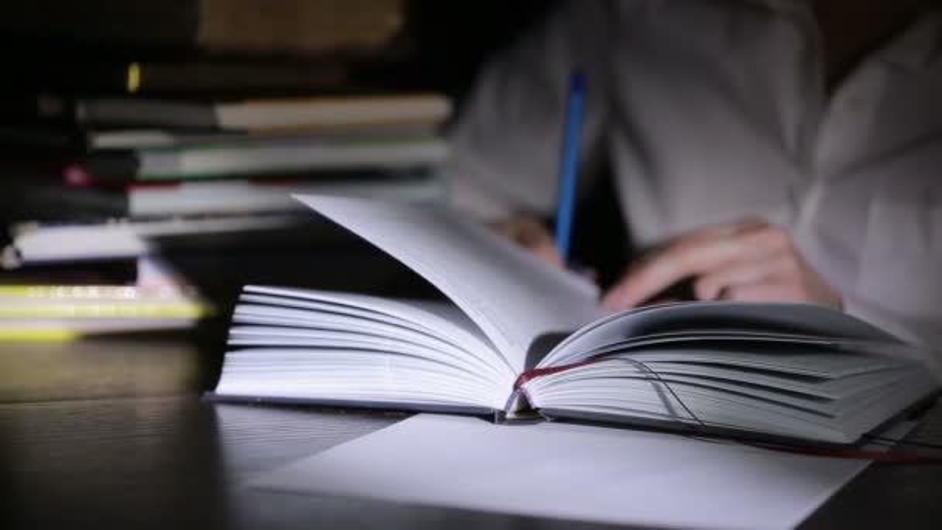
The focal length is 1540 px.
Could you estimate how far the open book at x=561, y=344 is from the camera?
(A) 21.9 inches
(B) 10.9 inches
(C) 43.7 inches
(A)
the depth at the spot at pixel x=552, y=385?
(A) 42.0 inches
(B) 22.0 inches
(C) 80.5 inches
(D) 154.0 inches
(B)
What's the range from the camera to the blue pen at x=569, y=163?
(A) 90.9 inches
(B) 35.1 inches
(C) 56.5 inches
(B)
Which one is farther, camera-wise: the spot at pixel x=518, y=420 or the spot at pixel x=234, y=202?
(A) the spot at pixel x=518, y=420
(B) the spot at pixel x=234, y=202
(B)
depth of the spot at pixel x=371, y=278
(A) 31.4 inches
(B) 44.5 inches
(A)
